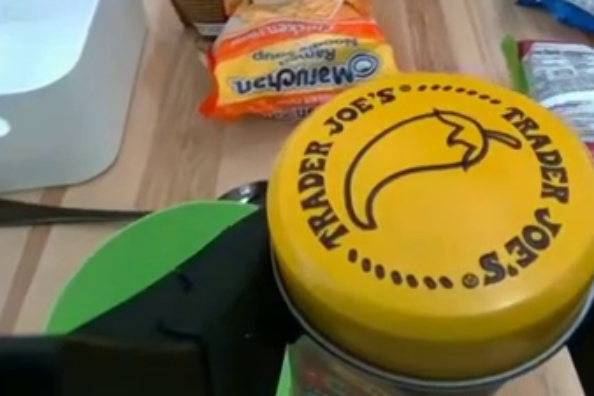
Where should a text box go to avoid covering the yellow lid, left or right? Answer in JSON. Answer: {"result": "left"}
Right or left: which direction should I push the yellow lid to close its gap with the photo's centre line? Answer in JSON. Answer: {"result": "left"}
